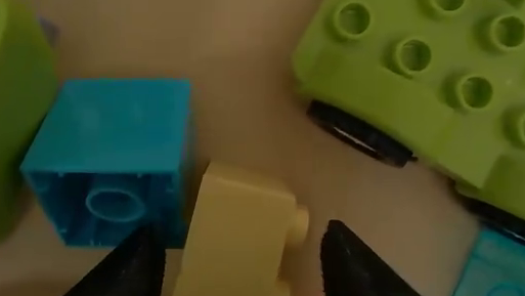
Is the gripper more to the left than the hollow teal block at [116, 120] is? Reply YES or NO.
NO.

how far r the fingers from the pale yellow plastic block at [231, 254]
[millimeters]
Approx. 14 millimeters.

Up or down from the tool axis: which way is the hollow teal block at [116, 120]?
Shift up.

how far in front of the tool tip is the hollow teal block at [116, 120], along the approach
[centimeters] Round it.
Approx. 1 centimeter.

